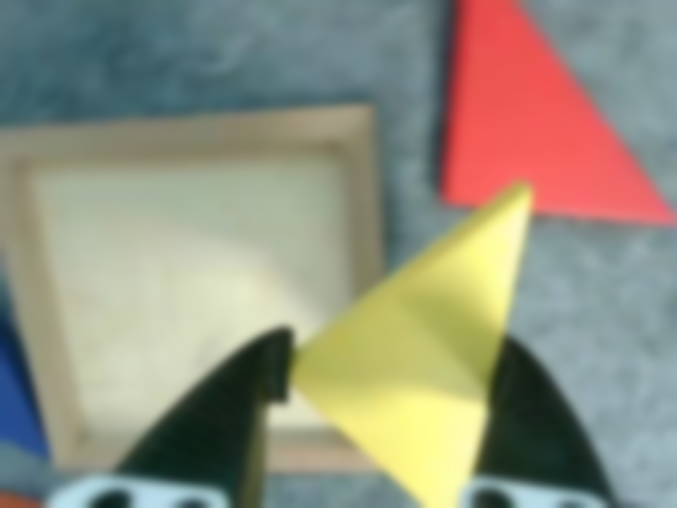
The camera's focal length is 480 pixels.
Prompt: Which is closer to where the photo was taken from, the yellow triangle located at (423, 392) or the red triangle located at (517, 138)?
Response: yellow triangle

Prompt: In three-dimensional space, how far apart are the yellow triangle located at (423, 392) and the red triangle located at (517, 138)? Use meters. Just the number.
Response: 0.078

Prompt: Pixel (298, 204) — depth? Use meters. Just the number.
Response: 0.150

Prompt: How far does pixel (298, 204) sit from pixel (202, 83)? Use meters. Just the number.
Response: 0.047

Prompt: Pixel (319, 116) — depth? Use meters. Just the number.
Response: 0.138

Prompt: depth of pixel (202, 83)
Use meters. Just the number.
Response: 0.146

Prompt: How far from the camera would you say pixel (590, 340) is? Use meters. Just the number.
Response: 0.157

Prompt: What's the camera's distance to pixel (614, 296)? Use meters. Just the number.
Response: 0.153

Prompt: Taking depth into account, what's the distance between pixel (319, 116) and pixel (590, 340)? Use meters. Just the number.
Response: 0.113

